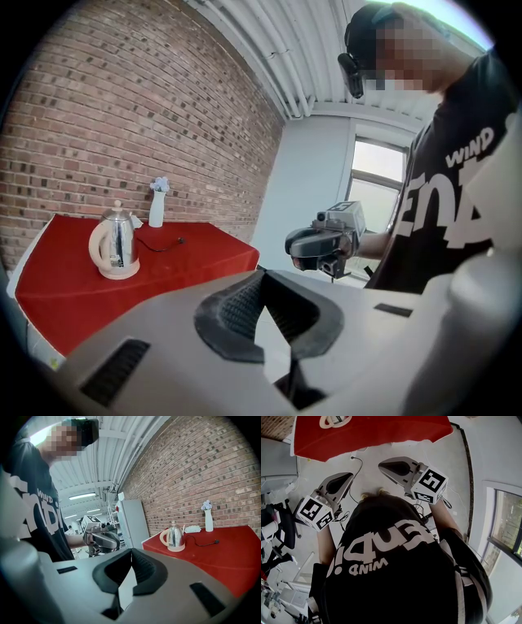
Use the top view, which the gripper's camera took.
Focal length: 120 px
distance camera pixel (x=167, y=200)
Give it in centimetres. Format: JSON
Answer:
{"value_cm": 79.1}
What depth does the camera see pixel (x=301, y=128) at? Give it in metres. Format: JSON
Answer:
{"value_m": 1.776}
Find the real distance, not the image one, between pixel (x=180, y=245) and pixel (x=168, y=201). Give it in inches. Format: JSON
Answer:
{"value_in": 16.6}
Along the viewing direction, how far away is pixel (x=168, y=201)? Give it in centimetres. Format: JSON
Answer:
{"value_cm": 80.0}
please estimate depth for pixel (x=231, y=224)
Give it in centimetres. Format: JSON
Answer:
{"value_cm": 148.0}
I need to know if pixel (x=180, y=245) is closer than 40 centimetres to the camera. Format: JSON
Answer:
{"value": false}
